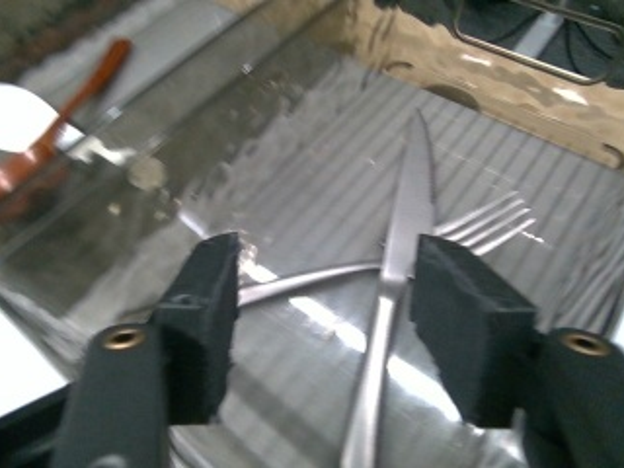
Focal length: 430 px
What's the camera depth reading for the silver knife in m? From the lens, the silver knife is about 0.221 m away.
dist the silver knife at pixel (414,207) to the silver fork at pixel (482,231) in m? Taking depth into account, the silver knife at pixel (414,207) and the silver fork at pixel (482,231) are 0.037 m apart.
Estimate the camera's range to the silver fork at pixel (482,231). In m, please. From the viewpoint of this photo, the silver fork at pixel (482,231) is 0.219 m away.
